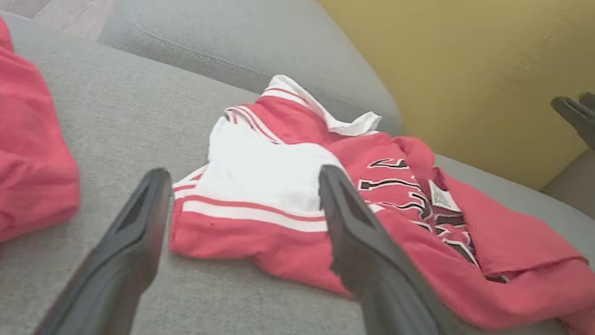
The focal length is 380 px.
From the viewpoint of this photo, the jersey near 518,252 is 13 inches away.
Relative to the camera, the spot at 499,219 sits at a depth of 14 inches.
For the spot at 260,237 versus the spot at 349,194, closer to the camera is the spot at 349,194.
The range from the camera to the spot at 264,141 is 13 inches.
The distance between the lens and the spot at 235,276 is 9 inches.
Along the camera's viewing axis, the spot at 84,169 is 9 inches out.
